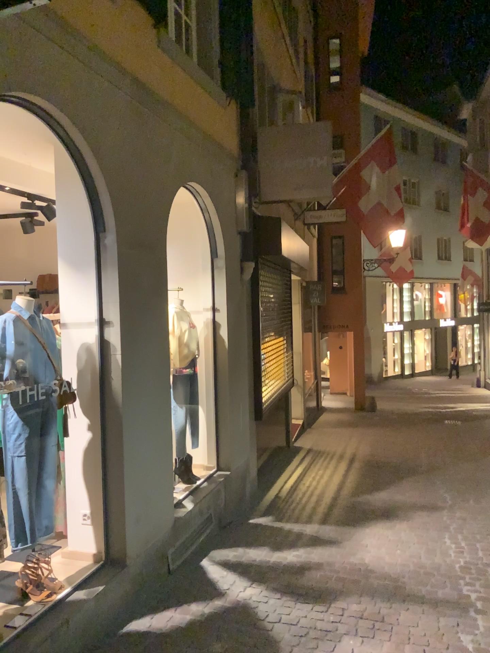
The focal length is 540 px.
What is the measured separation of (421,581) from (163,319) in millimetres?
2537

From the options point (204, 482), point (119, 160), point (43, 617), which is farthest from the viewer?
point (204, 482)

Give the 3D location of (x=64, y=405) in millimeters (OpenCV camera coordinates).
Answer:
(-1030, 493, 3104)

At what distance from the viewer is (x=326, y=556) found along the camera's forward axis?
13.5 ft

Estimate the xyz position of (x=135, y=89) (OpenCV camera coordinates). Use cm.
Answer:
(-70, -149, 352)

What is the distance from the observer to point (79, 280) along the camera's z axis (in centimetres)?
335

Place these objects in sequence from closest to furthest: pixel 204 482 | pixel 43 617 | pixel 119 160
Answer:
pixel 43 617 < pixel 119 160 < pixel 204 482

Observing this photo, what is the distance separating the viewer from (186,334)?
4840 mm

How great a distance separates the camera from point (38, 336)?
296cm

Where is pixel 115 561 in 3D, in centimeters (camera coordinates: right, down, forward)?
(-79, 148, 333)

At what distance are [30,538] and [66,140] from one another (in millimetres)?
2161

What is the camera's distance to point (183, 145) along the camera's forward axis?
4.29m

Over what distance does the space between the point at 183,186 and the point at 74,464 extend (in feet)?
7.47

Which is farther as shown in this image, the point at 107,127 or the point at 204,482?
the point at 204,482

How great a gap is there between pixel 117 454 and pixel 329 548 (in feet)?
6.46

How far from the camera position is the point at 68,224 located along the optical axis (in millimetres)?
3367

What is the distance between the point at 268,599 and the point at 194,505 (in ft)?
3.96

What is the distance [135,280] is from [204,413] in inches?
75.1

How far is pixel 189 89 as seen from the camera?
448cm

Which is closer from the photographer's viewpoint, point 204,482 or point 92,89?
point 92,89

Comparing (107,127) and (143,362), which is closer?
(107,127)

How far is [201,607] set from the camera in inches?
129

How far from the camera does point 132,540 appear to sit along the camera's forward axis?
11.0 ft
